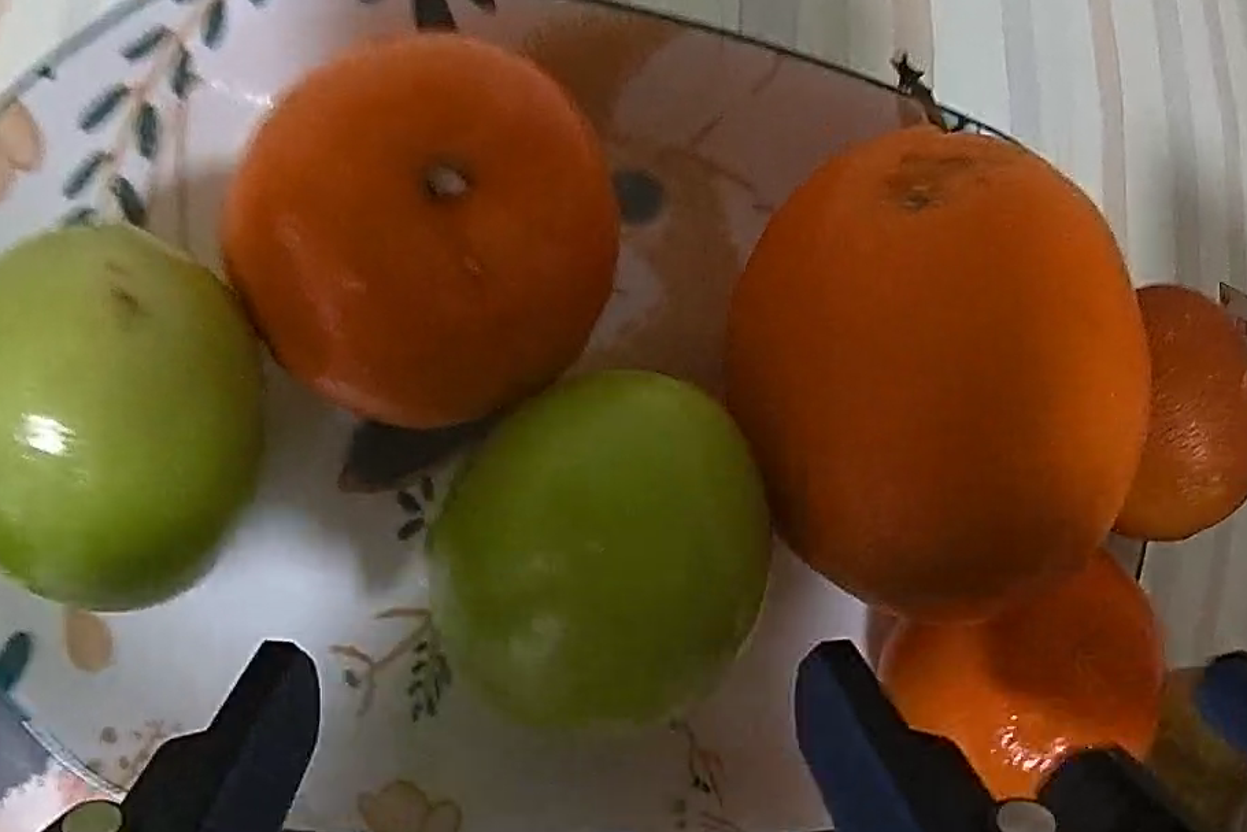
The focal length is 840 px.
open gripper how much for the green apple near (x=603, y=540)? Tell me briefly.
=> 5.1cm or so.
